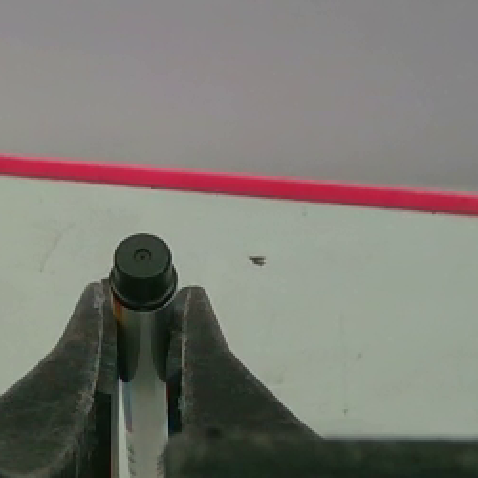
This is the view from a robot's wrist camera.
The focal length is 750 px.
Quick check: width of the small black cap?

10 millimetres

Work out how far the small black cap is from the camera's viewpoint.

119 millimetres

